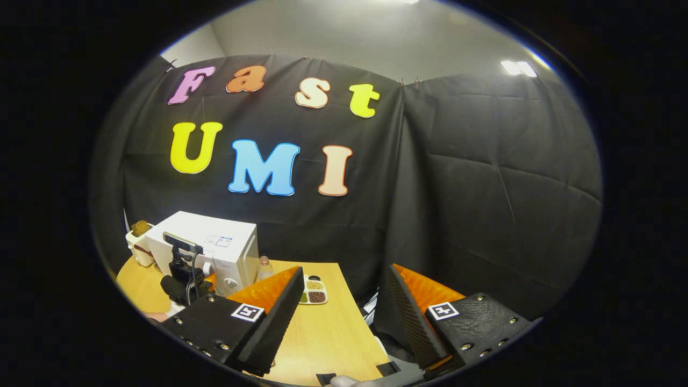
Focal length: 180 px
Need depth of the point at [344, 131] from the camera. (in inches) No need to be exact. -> 34
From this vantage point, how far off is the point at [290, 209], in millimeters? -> 854
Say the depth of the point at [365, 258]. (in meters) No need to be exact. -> 1.06
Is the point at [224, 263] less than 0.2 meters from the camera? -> No
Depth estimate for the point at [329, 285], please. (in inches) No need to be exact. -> 26
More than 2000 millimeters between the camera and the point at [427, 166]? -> No
